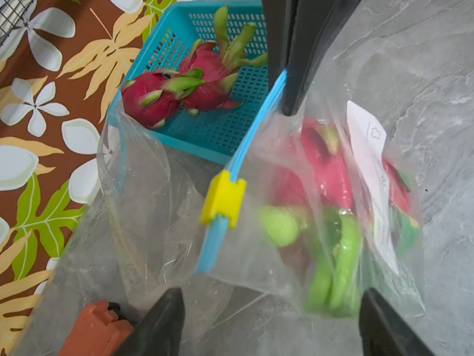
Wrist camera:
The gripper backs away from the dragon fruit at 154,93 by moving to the right.
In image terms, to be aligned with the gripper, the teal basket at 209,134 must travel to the right.
